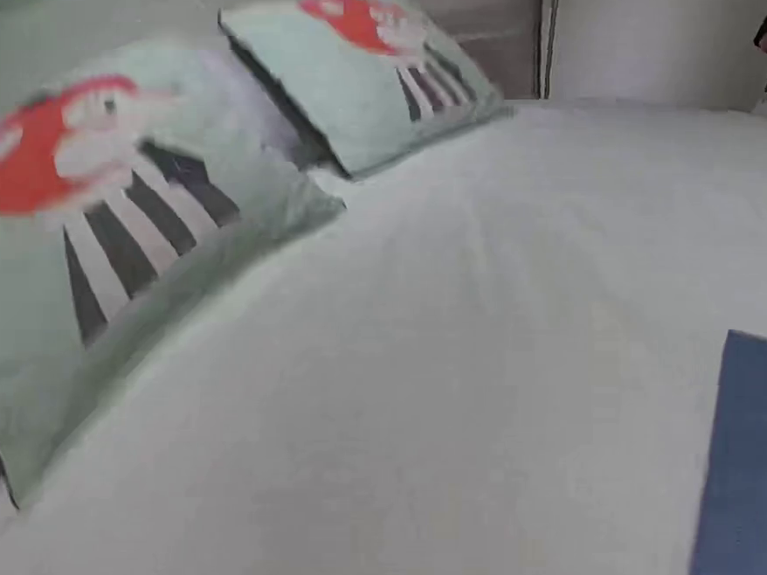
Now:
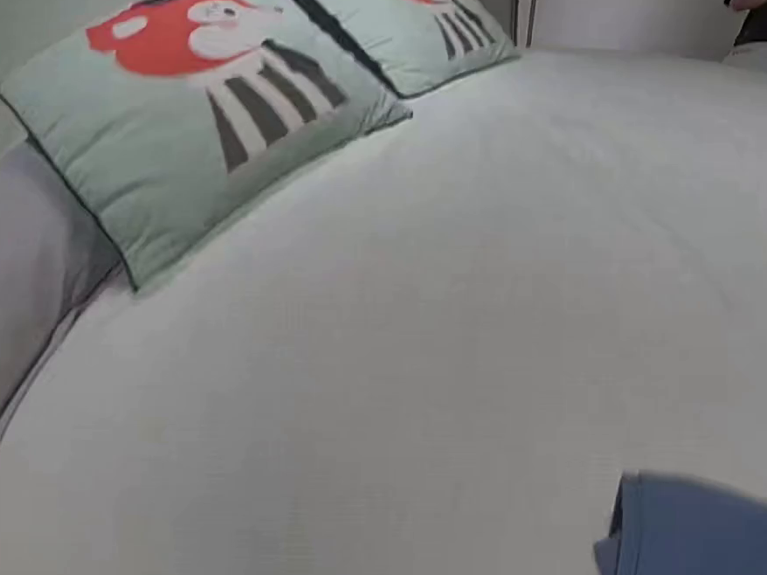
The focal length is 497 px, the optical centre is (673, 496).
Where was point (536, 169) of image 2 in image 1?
[424, 346]
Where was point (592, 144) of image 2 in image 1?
[526, 279]
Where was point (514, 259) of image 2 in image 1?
out of view
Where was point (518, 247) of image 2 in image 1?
out of view
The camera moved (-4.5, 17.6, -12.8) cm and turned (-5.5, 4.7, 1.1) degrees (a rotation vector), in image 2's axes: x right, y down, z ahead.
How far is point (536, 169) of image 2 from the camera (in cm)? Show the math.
Match in image 1: (424, 346)
Lens distortion: too large to triangulate
Estimated depth ≈ 35.6 cm
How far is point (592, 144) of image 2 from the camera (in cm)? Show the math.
Match in image 1: (526, 279)
Lens distortion: too large to triangulate
Estimated depth ≈ 40.5 cm
